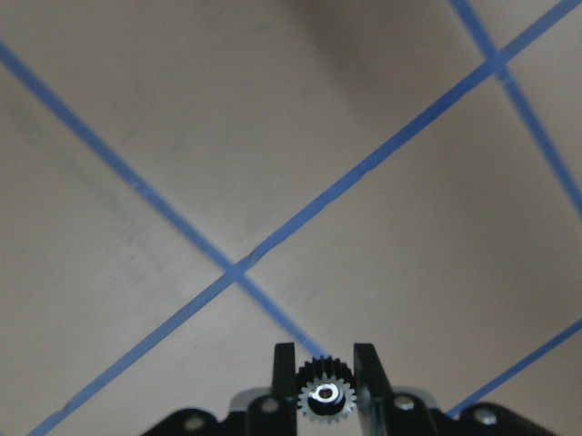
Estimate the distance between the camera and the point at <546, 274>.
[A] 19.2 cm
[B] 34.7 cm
[B]

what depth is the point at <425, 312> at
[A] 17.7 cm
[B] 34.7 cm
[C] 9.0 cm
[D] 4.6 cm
[B]

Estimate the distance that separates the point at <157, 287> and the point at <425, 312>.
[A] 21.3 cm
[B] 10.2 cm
[A]

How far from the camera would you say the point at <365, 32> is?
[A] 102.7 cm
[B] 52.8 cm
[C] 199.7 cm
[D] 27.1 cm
[D]

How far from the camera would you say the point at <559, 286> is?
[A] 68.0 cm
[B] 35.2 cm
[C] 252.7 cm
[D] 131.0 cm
[B]

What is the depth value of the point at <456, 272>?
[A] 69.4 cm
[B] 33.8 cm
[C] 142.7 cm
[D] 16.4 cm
[B]

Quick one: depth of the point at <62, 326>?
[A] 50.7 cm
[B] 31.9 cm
[B]

